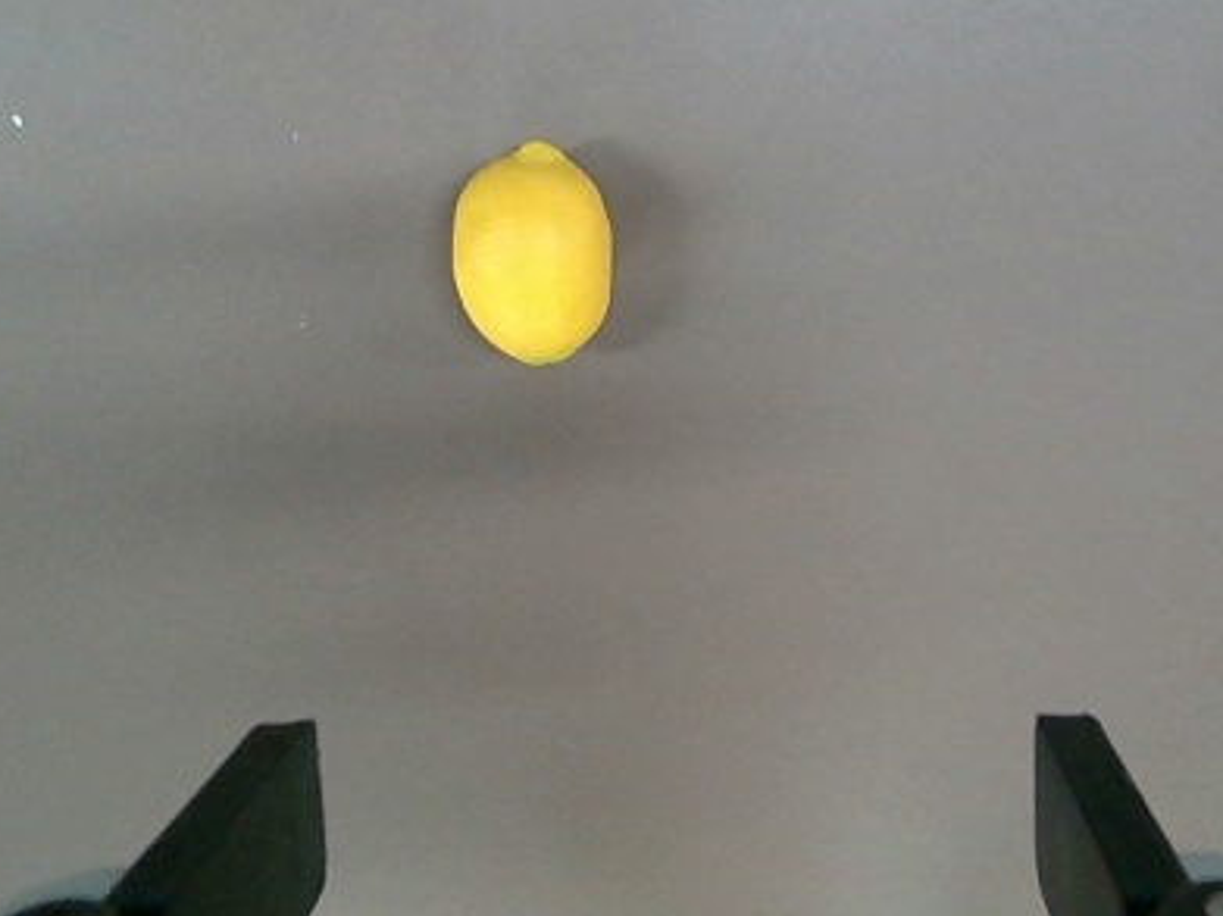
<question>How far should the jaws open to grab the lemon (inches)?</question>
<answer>A grasp on the lemon requires a jaw opening of about 2.4 inches.</answer>
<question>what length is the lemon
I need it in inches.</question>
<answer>The maximum extent of the lemon is roughly 3.5 inches.</answer>
